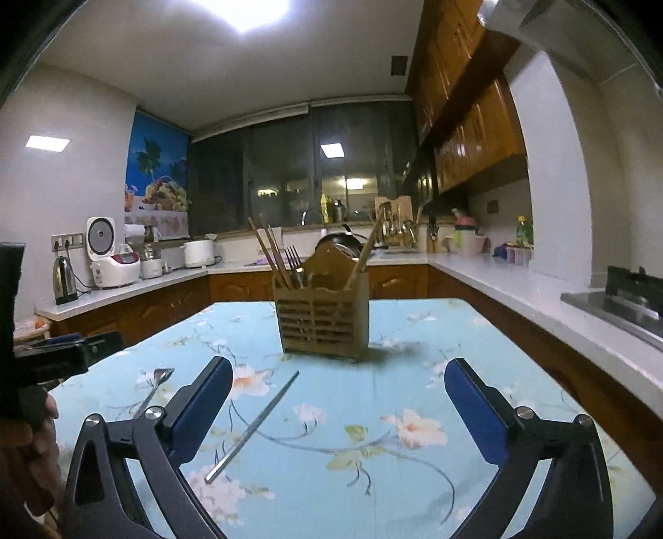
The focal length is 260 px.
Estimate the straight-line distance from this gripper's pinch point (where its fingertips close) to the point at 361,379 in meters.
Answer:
0.224

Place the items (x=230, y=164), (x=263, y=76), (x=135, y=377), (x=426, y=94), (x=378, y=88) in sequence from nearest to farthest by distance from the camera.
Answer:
1. (x=135, y=377)
2. (x=426, y=94)
3. (x=263, y=76)
4. (x=378, y=88)
5. (x=230, y=164)

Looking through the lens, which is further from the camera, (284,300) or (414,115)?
(414,115)

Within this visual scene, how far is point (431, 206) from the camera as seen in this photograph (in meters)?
1.962

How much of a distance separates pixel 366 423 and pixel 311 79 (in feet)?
7.508

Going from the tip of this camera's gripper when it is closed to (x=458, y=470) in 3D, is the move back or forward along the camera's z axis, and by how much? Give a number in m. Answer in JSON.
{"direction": "forward", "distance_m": 0.025}

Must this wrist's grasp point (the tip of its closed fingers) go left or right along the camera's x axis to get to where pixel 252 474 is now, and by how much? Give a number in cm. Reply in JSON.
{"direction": "left", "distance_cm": 7.5}

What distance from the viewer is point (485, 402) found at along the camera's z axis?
2.77 inches

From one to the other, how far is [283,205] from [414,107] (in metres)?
1.478

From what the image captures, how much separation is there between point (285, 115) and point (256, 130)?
0.330 meters

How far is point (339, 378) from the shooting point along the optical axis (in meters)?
0.340

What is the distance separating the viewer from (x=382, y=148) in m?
1.970

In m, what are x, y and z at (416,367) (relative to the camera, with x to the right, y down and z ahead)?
(0.116, 0.120, 0.346)

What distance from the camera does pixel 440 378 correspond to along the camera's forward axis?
30.6cm

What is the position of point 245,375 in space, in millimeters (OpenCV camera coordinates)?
(-137, 136, 352)

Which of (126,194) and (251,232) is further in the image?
(251,232)

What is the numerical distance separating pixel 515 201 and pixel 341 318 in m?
1.412

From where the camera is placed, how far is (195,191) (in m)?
2.233

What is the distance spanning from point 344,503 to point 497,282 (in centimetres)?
68.4

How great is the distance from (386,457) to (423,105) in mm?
2060

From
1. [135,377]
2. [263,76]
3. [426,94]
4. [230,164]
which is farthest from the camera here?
[230,164]

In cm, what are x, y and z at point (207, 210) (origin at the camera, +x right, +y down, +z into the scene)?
(-129.5, -74.4, 225.3)

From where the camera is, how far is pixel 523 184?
41.56 inches

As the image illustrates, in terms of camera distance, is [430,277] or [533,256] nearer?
[533,256]

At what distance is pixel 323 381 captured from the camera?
1.091 ft

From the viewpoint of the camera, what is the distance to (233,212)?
87.69 inches

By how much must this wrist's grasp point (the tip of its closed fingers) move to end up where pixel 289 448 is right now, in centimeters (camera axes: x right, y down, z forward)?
(-4.6, 12.1, 7.6)
